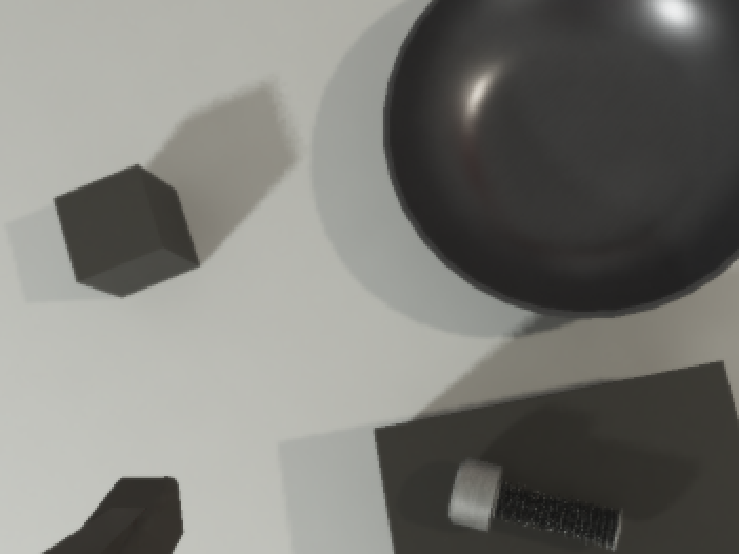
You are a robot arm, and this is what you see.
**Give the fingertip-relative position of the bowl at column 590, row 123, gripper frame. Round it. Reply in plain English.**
Relative to the gripper's fingertips, the bowl at column 590, row 123 is positioned 6 cm to the right, 3 cm up and 31 cm forward.

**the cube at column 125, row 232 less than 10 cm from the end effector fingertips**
No

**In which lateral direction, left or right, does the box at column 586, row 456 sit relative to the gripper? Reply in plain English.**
To bring the tool in line with the box at column 586, row 456, nudge it right.

